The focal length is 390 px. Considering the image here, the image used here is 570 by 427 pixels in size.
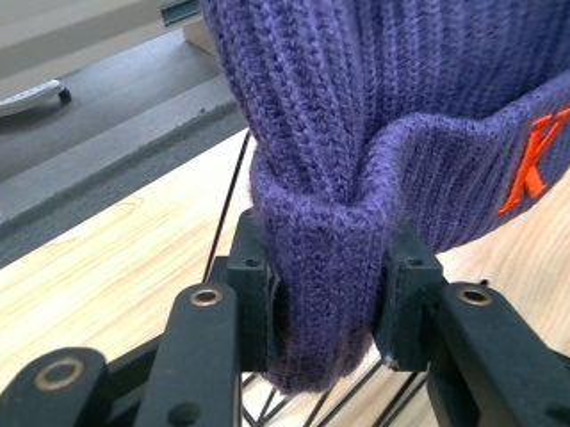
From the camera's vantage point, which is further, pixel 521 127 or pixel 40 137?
pixel 40 137

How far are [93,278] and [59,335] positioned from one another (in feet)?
0.198

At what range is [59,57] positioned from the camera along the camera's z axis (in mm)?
1148

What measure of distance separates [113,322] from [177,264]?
0.079 m

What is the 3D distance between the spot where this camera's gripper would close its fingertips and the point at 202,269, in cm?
28.7

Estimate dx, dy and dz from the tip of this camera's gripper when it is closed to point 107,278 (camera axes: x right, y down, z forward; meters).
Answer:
(-0.184, 0.057, 0.266)

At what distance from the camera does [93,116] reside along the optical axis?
5.093 ft

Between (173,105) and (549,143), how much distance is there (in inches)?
63.51

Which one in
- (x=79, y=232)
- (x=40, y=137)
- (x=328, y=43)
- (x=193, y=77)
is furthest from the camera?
(x=193, y=77)

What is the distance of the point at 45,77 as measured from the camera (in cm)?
114.8

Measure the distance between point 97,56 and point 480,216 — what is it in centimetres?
138.2

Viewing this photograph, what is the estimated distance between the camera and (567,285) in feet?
1.165

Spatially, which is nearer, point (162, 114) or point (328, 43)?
point (328, 43)

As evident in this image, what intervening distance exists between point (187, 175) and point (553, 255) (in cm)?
40.1

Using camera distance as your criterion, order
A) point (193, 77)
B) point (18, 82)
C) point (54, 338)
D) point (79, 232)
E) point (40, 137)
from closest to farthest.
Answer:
1. point (54, 338)
2. point (79, 232)
3. point (18, 82)
4. point (40, 137)
5. point (193, 77)

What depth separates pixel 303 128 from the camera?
64 mm

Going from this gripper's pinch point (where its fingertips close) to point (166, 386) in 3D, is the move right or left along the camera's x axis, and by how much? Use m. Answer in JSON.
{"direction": "left", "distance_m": 0.023}

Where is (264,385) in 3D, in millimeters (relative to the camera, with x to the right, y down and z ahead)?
(-17, 138, 309)

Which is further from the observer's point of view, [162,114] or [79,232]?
[162,114]

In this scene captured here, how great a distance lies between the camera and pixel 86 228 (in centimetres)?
42.3

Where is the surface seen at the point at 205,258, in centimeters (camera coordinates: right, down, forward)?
(-8.0, 4.6, 39.0)

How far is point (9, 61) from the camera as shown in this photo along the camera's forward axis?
106.2 cm

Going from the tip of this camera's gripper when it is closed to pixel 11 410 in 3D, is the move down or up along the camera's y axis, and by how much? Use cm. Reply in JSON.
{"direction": "down", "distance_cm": 1.7}

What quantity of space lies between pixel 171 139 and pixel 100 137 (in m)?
0.280

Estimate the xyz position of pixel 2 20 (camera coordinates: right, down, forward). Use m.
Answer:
(-0.749, -0.512, 1.003)

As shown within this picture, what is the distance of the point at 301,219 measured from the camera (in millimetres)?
66

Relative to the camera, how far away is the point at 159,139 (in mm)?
1441
